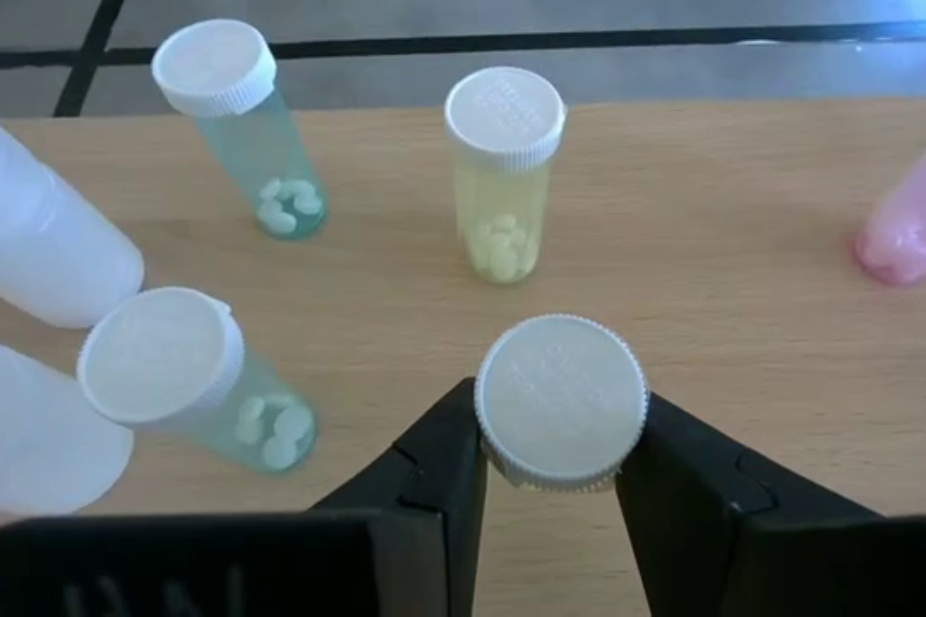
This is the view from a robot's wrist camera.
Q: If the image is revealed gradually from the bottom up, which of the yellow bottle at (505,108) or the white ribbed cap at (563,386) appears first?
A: the white ribbed cap
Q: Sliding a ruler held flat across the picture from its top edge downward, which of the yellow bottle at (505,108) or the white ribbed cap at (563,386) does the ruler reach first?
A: the yellow bottle
